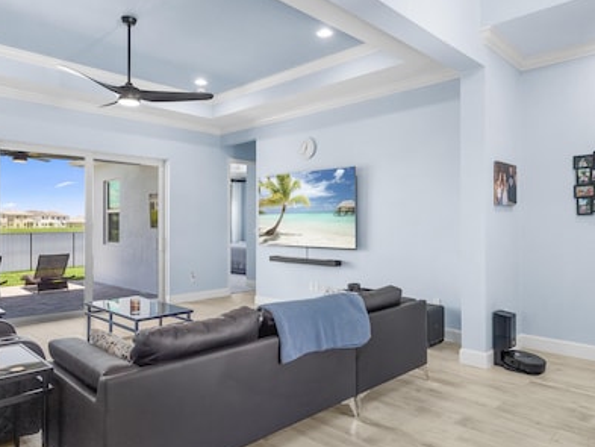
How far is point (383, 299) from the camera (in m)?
3.252
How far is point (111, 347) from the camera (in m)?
2.170
